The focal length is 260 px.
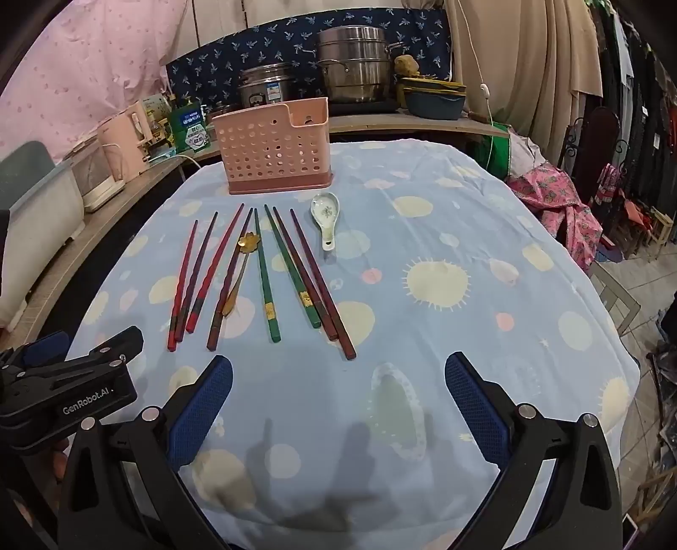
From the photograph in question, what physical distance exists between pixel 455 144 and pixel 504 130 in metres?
0.277

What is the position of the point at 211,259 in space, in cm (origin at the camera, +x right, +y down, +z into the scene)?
(-15.7, -3.1, 29.2)

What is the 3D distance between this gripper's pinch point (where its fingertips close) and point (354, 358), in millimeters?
65

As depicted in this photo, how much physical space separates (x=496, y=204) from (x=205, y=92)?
1.430 metres

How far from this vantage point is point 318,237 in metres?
0.300

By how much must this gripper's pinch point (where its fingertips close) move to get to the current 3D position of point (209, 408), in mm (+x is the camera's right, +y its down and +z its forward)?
(-51, 11, -46)

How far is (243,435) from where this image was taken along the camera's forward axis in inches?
5.94

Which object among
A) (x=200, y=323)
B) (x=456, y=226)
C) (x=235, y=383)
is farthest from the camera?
(x=456, y=226)

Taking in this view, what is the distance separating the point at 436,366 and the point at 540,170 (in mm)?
983

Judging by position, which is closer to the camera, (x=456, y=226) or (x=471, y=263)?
(x=471, y=263)

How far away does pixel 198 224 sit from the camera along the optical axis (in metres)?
0.355

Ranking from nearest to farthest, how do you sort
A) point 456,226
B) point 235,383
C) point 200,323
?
point 235,383 → point 200,323 → point 456,226

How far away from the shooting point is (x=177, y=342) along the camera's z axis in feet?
0.692

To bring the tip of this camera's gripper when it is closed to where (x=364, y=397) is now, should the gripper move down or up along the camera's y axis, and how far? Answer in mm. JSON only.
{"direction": "down", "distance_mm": 41}

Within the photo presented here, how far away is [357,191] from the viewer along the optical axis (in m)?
0.371

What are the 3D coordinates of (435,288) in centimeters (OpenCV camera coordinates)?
(8.7, 0.4, 23.1)

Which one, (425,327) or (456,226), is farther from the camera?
(456,226)

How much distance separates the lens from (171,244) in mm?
328

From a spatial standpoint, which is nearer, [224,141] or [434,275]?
[434,275]

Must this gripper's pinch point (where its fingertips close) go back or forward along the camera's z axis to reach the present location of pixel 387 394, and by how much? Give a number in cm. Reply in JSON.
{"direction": "forward", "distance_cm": 3.8}

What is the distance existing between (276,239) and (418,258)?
0.164 m

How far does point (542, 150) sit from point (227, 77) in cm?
161.1

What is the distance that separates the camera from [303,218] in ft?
1.087

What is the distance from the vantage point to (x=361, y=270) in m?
0.255

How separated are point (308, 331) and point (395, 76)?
1.120 meters

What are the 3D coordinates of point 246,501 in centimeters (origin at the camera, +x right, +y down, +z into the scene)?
(-6.1, 13.9, 11.7)

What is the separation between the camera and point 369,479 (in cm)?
12.8
